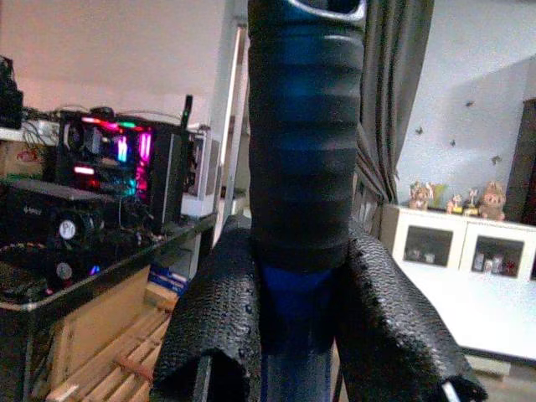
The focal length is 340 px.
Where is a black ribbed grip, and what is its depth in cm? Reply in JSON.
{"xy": [306, 50], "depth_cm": 6.1}
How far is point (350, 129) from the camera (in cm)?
6.6
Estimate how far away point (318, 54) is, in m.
0.061
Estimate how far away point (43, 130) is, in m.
1.295
